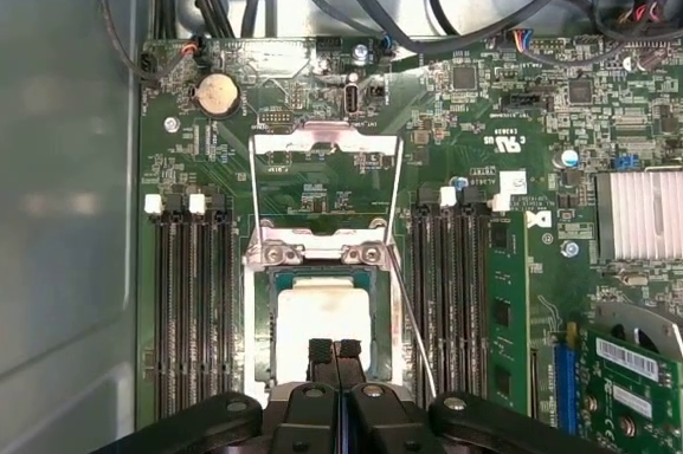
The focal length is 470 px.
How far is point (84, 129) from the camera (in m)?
0.183
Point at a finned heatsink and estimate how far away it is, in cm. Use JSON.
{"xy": [644, 207], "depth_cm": 21.9}
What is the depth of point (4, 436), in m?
0.135
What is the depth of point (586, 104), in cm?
23.3
